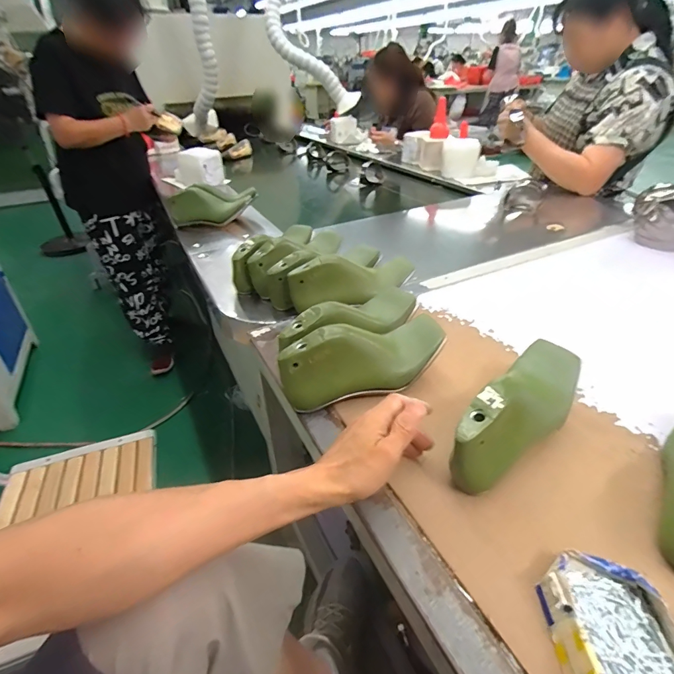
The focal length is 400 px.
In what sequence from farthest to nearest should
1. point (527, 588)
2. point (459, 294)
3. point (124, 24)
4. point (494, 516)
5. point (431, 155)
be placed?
1. point (431, 155)
2. point (124, 24)
3. point (459, 294)
4. point (494, 516)
5. point (527, 588)

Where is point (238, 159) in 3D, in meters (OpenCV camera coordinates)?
(-0.500, -0.901, 2.022)

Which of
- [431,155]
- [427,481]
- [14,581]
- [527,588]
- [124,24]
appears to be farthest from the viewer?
[431,155]

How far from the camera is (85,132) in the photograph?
1.205 m

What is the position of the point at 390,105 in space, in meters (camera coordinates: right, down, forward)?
(0.273, -1.172, 2.015)

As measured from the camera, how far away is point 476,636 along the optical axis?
0.296m

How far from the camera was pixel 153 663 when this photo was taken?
271 mm

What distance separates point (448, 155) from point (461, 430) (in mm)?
1309

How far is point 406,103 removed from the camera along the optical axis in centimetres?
198.3

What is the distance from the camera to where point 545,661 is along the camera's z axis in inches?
11.16

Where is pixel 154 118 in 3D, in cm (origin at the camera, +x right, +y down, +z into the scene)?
(-62.0, -74.1, 135.1)

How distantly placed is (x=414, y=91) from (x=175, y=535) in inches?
85.19

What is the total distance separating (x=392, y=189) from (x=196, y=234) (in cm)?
87.3

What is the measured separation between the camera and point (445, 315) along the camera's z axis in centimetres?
67.8

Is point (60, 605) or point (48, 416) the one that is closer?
point (60, 605)

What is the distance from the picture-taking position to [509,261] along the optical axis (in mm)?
858

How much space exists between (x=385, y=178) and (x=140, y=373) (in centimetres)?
129.5

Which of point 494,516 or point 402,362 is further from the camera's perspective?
point 402,362

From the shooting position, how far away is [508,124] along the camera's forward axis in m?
1.229

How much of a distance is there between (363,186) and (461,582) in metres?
1.435

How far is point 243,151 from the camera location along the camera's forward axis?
2.013 metres

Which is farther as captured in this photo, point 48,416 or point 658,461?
point 48,416

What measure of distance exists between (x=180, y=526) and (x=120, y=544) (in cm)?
3.7
